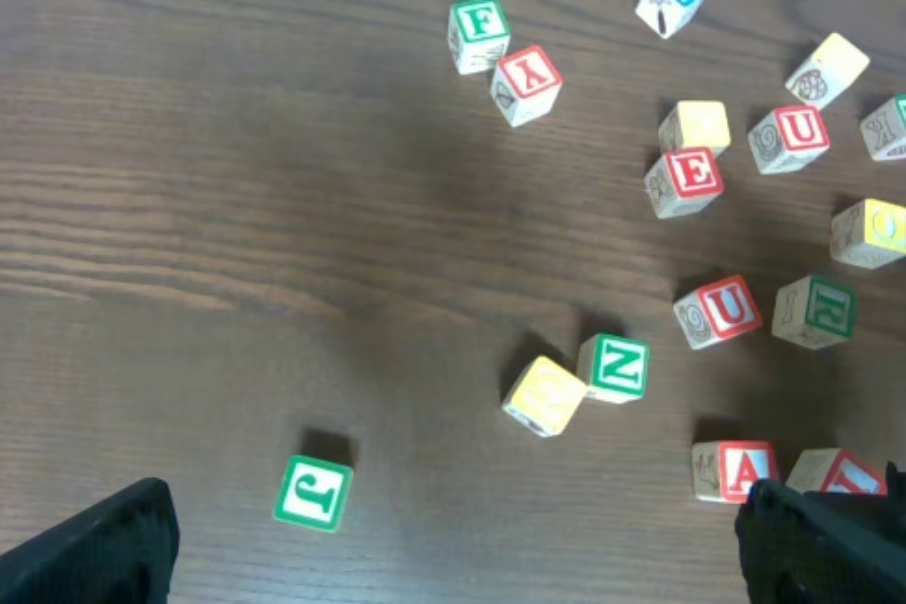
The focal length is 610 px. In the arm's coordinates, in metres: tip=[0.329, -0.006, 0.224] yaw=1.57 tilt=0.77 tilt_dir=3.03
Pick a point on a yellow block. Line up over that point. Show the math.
Yellow block: pixel (888, 218)
Going straight down, the gripper lands at: (400, 498)
Gap right in the picture ~ 0.281 m
Gap up in the picture ~ 0.160 m
Picture right, in the arm's axes = (cos(yaw), sin(yaw)) = (cos(1.57), sin(1.57)) = (0.001, 1.000)
Picture up, in the arm's axes = (-sin(yaw), cos(yaw)) = (-1.000, 0.001)
Move = gap right * picture right + gap up * picture up = 0.281 * (0.001, 1.000) + 0.160 * (-1.000, 0.001) = (-0.160, 0.281) m
New position = tip + move = (0.329, -0.006) + (-0.160, 0.281) = (0.169, 0.275) m
Length of the move = sqrt((-0.160)**2 + 0.281**2) = 0.323 m
Lined up already (within 0.02 m)? 0.323 >= 0.02, so no
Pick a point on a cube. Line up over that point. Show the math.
Cube: pixel (789, 136)
Going straight down, the gripper lands at: (400, 498)
Gap right in the picture ~ 0.227 m
Gap up in the picture ~ 0.211 m
Picture right, in the arm's axes = (cos(yaw), sin(yaw)) = (cos(1.57), sin(1.57)) = (0.001, 1.000)
Picture up, in the arm's axes = (-sin(yaw), cos(yaw)) = (-1.000, 0.001)
Move = gap right * picture right + gap up * picture up = 0.227 * (0.001, 1.000) + 0.211 * (-1.000, 0.001) = (-0.211, 0.227) m
New position = tip + move = (0.329, -0.006) + (-0.211, 0.227) = (0.118, 0.221) m
Length of the move = sqrt((-0.211)**2 + 0.227**2) = 0.310 m
Lined up already (within 0.02 m)? 0.310 >= 0.02, so no
